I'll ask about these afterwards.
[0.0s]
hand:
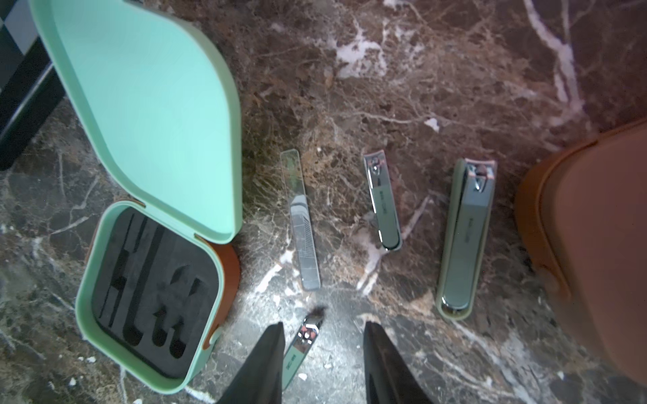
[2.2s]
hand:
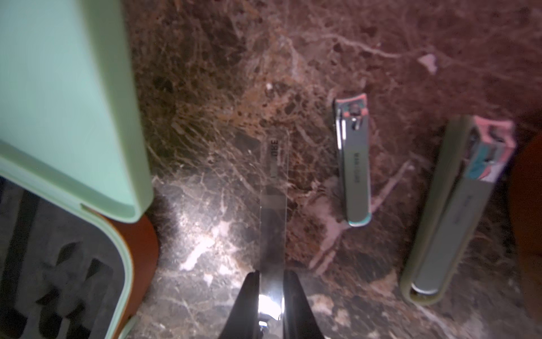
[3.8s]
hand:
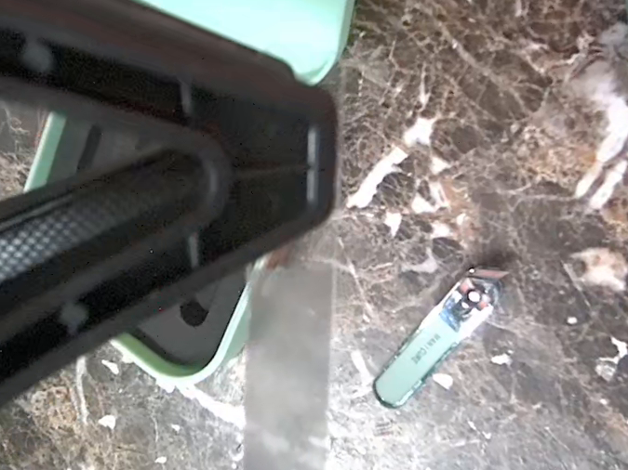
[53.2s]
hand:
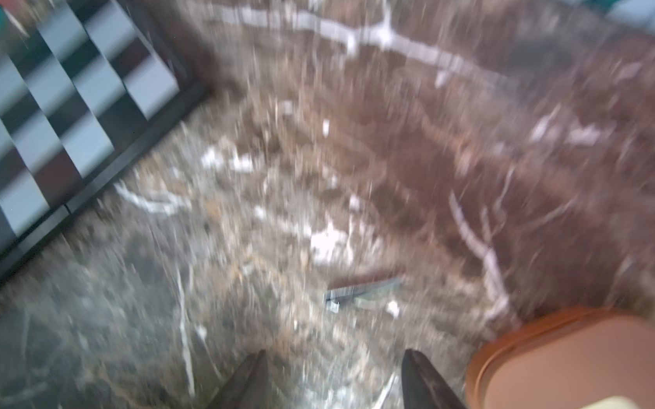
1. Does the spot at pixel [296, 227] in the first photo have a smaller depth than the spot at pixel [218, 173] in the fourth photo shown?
yes
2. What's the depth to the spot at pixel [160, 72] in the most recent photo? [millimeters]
204
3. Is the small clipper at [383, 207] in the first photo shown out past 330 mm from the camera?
no
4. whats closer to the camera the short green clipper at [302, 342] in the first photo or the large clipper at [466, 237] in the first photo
large clipper
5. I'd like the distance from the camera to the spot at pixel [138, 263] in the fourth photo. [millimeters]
208
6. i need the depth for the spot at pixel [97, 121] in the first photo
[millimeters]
129
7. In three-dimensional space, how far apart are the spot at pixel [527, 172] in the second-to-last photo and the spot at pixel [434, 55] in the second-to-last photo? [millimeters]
46
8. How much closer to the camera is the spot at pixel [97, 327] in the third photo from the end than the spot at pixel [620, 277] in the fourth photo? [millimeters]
63
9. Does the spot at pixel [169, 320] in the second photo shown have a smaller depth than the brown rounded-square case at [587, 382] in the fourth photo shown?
yes
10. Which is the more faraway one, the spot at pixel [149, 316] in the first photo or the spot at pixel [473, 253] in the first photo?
spot at pixel [149, 316] in the first photo
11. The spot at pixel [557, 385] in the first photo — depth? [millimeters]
128
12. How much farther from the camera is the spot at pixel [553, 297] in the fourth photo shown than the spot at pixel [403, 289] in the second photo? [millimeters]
69
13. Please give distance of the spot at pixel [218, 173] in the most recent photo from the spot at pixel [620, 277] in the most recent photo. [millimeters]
290
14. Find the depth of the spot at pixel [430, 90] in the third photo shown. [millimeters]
207
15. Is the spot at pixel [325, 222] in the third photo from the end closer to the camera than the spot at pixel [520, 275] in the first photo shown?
yes
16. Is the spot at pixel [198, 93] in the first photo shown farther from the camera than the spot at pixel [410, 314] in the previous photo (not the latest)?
no
